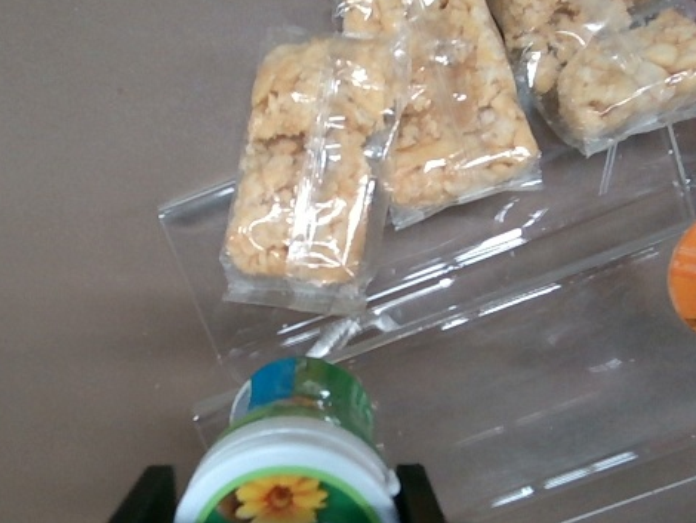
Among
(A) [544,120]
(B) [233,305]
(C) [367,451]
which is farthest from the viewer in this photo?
(B) [233,305]

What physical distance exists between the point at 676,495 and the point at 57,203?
36.7cm

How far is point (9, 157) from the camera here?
28.6 cm

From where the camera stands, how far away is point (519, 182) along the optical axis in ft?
0.782

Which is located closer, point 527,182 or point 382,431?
point 527,182

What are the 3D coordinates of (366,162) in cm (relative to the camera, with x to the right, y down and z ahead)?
(0.7, -3.9, 23.0)

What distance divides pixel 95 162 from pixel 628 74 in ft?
0.811

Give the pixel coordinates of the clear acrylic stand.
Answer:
[542, 375]

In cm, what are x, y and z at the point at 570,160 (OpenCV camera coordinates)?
(11.0, -5.0, 29.0)

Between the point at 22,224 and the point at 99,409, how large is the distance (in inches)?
4.14

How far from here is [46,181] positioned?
28.7 centimetres

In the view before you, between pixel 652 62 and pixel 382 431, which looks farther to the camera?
pixel 382 431

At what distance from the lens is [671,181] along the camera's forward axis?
0.291 m

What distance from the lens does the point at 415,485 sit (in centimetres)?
12.7

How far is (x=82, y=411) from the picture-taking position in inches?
11.67

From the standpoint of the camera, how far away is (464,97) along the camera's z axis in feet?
0.792

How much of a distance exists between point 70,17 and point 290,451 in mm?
259

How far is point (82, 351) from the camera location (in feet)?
0.965
